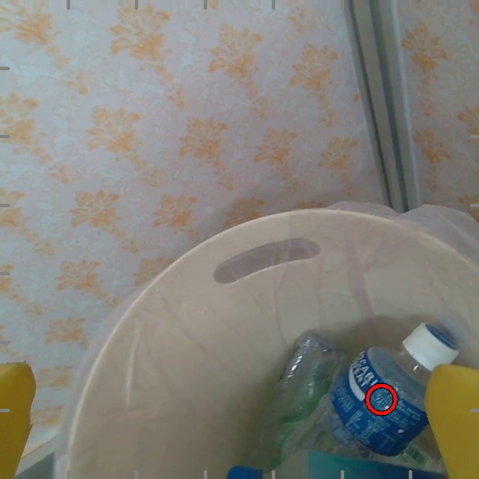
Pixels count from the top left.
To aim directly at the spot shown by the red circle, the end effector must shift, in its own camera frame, down.
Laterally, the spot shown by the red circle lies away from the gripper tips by 10.3 cm to the right.
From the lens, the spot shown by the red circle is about 26.4 cm away.
